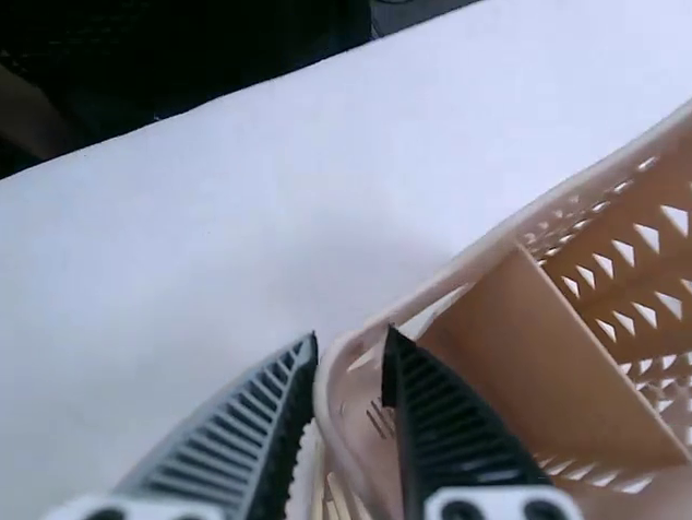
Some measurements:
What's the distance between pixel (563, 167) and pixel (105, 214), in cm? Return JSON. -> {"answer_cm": 29.8}
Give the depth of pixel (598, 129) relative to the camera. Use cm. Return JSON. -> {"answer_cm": 31.8}
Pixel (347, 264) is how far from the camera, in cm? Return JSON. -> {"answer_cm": 30.3}
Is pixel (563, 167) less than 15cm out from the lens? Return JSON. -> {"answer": false}
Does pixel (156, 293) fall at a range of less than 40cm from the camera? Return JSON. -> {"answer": true}
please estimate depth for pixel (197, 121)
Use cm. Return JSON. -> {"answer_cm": 34.5}
